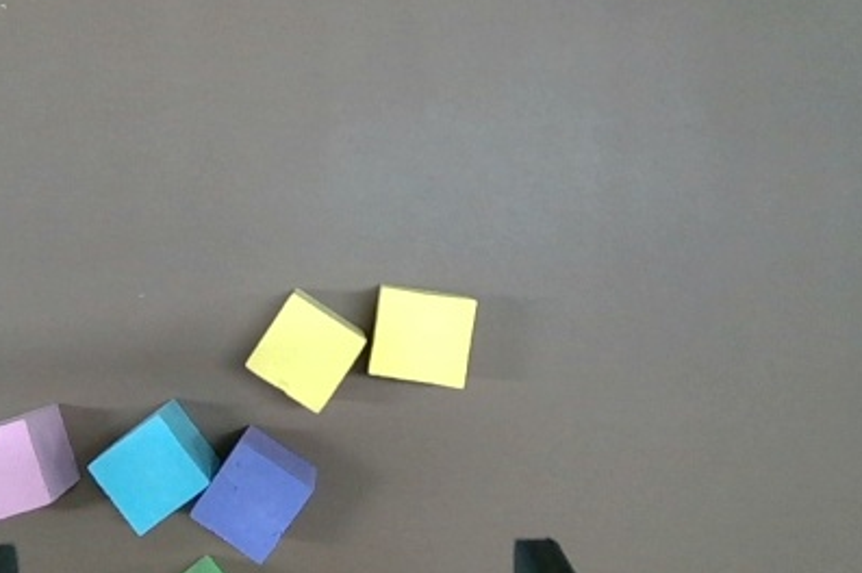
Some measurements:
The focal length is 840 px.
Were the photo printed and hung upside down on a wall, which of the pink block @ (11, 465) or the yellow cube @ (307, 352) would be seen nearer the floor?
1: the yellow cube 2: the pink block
1
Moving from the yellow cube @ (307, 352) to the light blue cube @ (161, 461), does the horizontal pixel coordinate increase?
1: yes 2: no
2
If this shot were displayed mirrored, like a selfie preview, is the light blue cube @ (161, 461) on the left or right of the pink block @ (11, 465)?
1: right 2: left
2
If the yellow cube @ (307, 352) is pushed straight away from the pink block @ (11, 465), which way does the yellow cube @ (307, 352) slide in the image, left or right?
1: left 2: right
2
